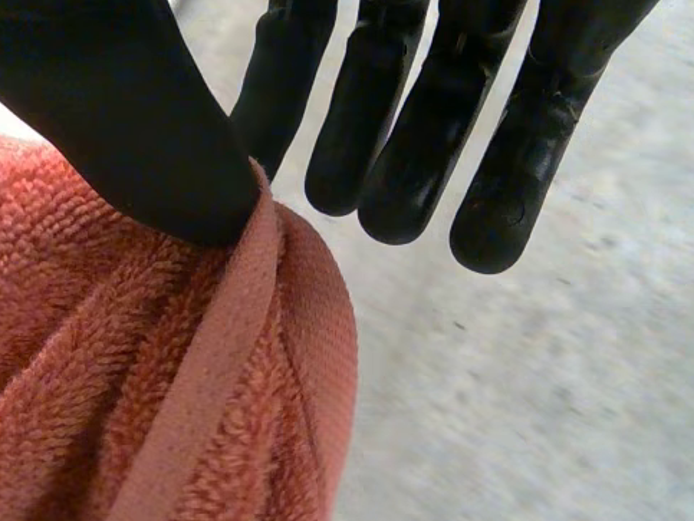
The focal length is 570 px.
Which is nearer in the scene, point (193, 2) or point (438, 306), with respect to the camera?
point (438, 306)

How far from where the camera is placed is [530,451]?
606mm

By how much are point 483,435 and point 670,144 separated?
0.380 metres

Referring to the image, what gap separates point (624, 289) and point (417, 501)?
32.0cm

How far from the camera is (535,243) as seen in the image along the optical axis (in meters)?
0.660

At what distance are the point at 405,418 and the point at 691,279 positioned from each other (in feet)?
1.096

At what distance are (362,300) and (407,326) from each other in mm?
65

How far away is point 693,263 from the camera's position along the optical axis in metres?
0.603

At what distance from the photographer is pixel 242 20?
0.897 metres

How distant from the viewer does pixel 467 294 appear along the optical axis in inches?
26.37

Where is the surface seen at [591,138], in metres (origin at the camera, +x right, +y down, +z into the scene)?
(0.282, -0.142, 0.669)

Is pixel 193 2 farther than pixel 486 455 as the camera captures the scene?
Yes

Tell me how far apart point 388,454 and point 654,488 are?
26.5 cm

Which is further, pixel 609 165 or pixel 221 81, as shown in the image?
pixel 221 81

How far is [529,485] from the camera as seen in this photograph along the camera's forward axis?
0.598 meters

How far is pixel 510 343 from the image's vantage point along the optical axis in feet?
2.100

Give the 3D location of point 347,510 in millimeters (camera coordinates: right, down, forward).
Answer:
(0, 286, 648)

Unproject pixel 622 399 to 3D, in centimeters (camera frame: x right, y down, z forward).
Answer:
(28.0, 14.2, 59.2)

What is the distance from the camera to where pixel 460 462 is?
625mm

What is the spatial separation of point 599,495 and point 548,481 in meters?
0.048

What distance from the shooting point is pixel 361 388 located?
2.231ft
